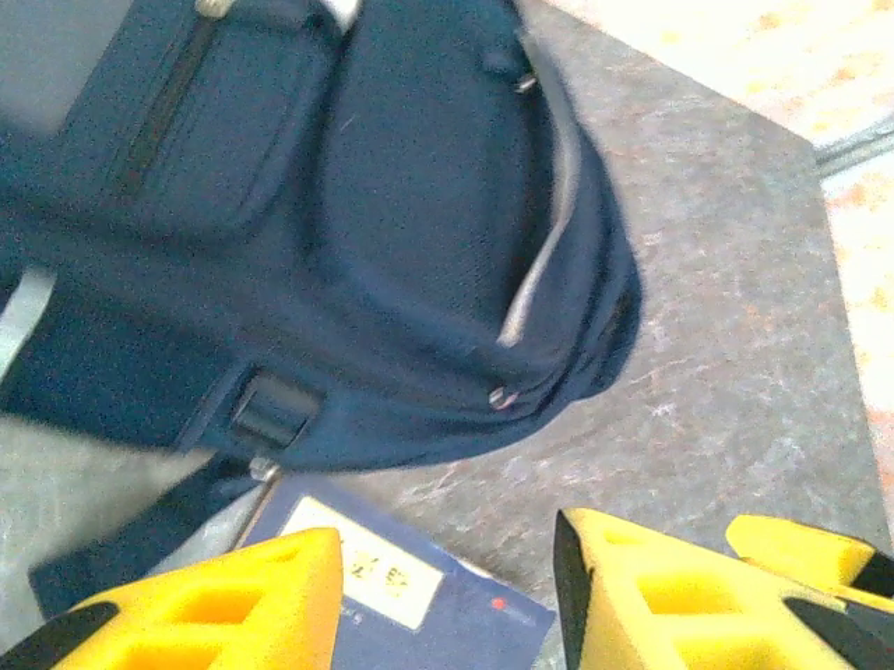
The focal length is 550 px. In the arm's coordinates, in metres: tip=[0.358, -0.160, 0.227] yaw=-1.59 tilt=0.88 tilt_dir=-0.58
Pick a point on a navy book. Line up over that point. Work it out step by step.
Navy book: pixel (421, 610)
Spot straight below the gripper: (219, 501)
Gap right in the image: about 0.109 m
Gap up in the image: about -0.061 m
Image right, in the arm's axes = (cos(yaw), sin(yaw)) = (cos(-1.59), sin(-1.59)) = (-0.019, -1.000)
Image up, in the arm's axes = (-sin(yaw), cos(yaw)) = (1.000, -0.019)
Move = gap right * image right + gap up * image up = 0.109 * (-0.019, -1.000) + (-0.061) * (1.000, -0.019) = (-0.063, -0.108) m
Target = tip + move = (0.358, -0.160) + (-0.063, -0.108) = (0.295, -0.268) m
Distance to move = sqrt((-0.063)^2 + (-0.108)^2) = 0.125 m
Lined up before the move (within 0.02 m)? 0.125 >= 0.02, so no
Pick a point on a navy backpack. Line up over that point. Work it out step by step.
Navy backpack: pixel (312, 233)
Spot straight below the gripper: (219, 501)
Gap right in the image: about 0.012 m
Gap up in the image: about 0.110 m
Image right, in the arm's axes = (cos(yaw), sin(yaw)) = (cos(-1.59), sin(-1.59)) = (-0.019, -1.000)
Image up, in the arm's axes = (-sin(yaw), cos(yaw)) = (1.000, -0.019)
Move = gap right * image right + gap up * image up = 0.012 * (-0.019, -1.000) + 0.110 * (1.000, -0.019) = (0.110, -0.014) m
Target = tip + move = (0.358, -0.160) + (0.110, -0.014) = (0.468, -0.174) m
Distance to move = sqrt(0.110^2 + (-0.014)^2) = 0.111 m
Lined up before the move (within 0.02 m)? 0.111 >= 0.02, so no
